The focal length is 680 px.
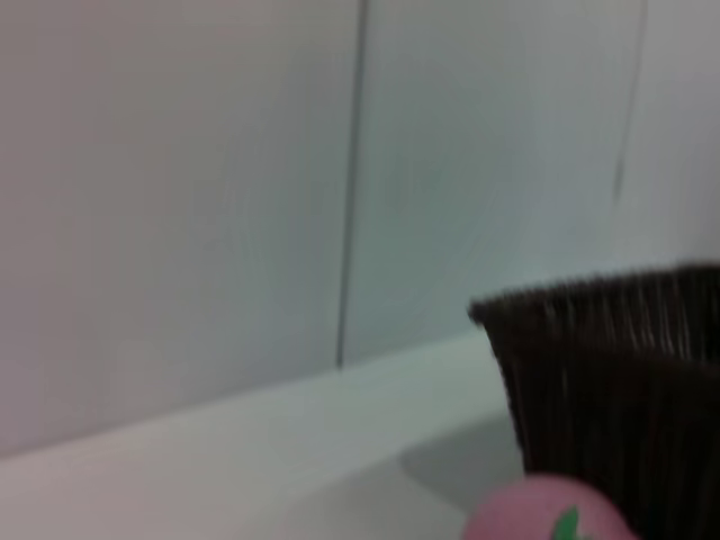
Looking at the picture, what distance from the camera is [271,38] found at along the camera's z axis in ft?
1.36

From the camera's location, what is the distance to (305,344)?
0.49 metres

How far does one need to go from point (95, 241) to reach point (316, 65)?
178 mm

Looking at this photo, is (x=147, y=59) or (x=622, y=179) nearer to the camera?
(x=147, y=59)

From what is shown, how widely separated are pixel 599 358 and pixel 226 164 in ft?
0.78

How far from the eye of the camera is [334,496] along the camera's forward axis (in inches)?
14.09

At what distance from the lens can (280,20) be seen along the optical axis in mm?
418

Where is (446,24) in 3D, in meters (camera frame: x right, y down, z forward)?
(0.066, -0.175, 0.485)

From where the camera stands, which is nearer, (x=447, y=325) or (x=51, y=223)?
(x=51, y=223)

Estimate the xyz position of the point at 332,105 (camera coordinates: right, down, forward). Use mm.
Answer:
(-13, -111, 454)

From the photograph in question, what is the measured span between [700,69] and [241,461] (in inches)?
25.25

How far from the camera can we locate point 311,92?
0.44 meters

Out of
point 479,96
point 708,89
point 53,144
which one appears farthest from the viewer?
point 708,89

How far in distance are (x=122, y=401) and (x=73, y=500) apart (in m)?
0.07

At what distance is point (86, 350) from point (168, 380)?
0.06 metres

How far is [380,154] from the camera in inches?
18.98

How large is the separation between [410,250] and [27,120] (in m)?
0.28

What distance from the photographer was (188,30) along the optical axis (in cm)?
37.9

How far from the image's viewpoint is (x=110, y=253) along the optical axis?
37.5 cm

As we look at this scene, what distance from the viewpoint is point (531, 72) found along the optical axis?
55.8 centimetres

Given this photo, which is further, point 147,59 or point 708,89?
point 708,89

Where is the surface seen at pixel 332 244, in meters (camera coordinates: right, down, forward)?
(-0.014, -0.020, 0.484)

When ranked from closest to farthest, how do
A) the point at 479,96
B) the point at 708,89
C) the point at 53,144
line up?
the point at 53,144
the point at 479,96
the point at 708,89
